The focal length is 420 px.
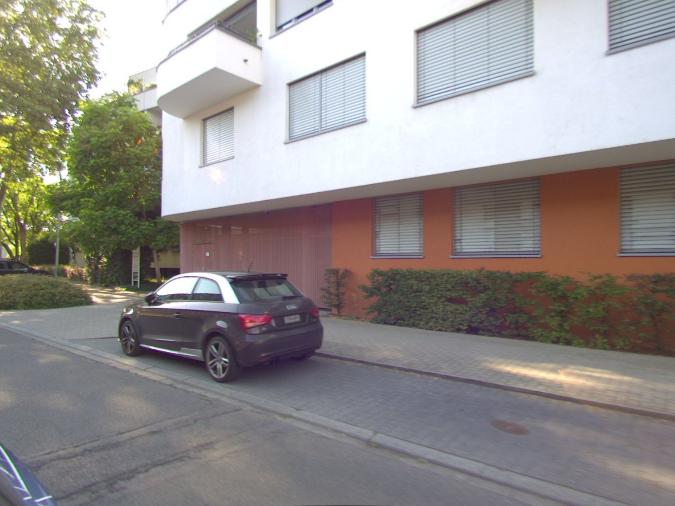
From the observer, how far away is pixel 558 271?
317 inches

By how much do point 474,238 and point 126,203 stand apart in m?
16.0

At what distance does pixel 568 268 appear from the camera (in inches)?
312

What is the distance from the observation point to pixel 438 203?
32.0 ft

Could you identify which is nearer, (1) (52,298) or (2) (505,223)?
(2) (505,223)

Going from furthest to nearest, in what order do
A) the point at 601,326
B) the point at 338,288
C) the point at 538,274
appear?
the point at 338,288 > the point at 538,274 > the point at 601,326

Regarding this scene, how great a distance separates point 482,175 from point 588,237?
87.7 inches

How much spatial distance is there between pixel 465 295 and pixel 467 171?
7.92 feet

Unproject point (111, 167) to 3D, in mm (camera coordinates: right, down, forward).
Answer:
(-10119, -3722, 19012)

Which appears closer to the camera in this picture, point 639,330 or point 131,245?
point 639,330

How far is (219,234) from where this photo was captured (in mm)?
15741

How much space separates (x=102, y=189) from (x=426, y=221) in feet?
52.2

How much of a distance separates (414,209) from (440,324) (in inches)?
114

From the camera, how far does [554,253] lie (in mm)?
8081

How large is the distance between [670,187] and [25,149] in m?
30.7

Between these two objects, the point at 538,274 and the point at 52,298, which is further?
the point at 52,298

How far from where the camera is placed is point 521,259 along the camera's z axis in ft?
27.9

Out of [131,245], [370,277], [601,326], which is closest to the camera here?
[601,326]

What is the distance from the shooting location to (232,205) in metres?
12.5

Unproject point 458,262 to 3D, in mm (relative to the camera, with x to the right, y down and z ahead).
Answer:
(2720, 197, 9390)

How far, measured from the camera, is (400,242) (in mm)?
10589

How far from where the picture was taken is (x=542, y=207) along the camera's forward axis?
27.0 ft

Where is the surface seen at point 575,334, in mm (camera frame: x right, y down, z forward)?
(4291, 1429, 7533)
